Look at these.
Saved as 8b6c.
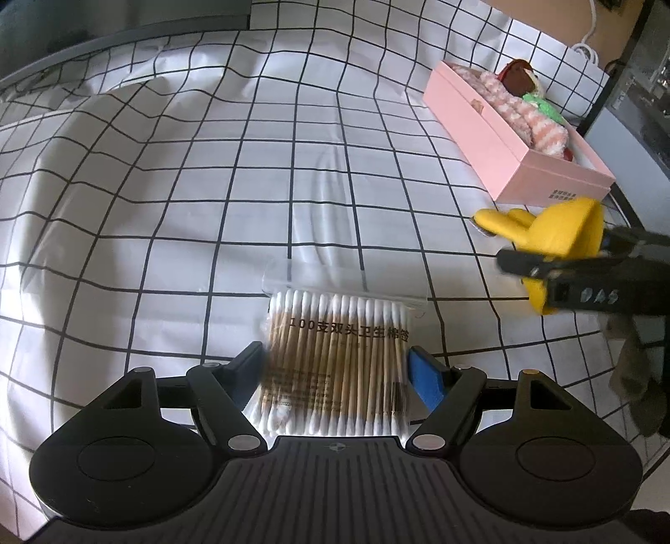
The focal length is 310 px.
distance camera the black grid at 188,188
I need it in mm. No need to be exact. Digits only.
221

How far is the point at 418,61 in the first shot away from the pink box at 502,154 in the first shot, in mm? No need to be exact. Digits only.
209

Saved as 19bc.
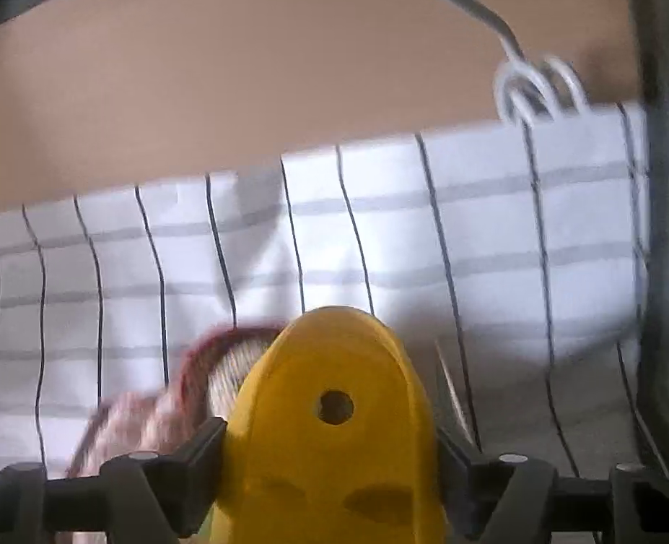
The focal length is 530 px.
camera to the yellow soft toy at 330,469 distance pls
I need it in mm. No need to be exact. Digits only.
110

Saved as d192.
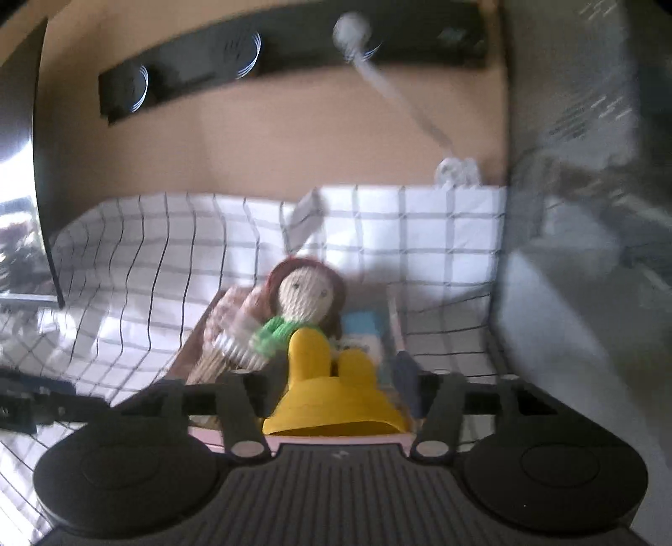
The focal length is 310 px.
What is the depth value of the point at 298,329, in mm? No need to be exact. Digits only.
254

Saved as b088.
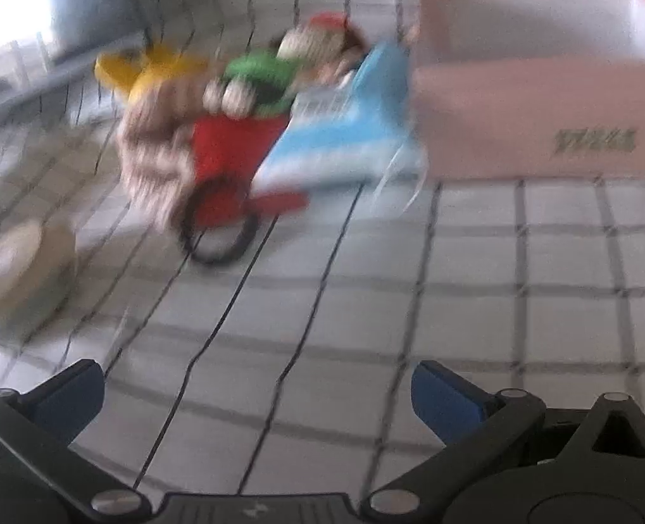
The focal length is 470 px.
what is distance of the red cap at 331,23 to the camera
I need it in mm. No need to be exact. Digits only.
365

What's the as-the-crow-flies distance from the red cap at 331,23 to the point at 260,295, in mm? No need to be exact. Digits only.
246

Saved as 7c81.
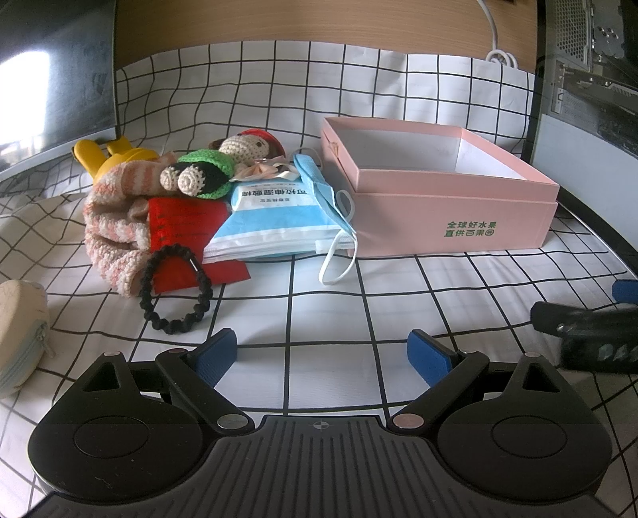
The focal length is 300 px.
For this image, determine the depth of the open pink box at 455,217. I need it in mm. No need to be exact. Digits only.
207

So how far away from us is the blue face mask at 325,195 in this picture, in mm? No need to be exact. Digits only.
184

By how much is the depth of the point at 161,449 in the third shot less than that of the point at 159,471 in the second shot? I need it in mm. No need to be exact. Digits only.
44

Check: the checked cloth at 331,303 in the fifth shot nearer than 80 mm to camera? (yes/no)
No

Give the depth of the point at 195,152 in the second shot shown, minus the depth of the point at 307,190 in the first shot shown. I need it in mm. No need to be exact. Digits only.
68

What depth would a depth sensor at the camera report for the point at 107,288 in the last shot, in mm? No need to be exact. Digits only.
194

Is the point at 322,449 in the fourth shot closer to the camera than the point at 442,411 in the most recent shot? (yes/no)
No

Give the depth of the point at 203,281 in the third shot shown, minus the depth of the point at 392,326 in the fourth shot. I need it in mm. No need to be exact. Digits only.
171

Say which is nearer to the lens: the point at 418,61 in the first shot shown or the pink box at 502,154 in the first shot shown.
pink box at 502,154 in the first shot shown

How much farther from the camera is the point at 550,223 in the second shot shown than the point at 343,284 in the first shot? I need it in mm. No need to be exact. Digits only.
52

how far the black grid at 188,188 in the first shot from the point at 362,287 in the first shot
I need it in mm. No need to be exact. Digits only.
154

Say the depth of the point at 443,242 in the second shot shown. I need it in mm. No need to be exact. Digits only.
266

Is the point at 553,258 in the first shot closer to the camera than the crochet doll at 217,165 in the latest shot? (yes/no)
Yes

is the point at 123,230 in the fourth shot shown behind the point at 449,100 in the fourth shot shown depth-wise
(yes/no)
Yes

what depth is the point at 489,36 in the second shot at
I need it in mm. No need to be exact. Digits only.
255

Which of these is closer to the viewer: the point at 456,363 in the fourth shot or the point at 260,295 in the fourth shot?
point at 456,363 in the fourth shot

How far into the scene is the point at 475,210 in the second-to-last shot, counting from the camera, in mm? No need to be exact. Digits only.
250

